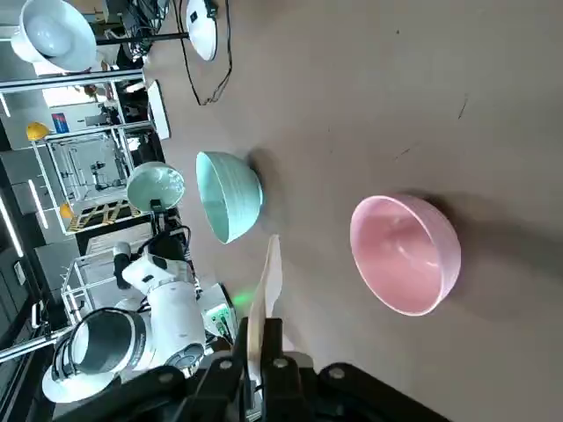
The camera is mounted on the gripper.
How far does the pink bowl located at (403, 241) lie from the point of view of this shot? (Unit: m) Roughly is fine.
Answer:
The pink bowl located at (403, 241) sits about 0.37 metres away.
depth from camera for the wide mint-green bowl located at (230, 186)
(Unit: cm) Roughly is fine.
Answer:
Roughly 63 centimetres from the viewpoint.
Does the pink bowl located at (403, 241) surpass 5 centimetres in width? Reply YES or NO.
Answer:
YES.
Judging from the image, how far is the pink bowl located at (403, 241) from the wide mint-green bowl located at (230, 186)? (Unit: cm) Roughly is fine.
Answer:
36 centimetres
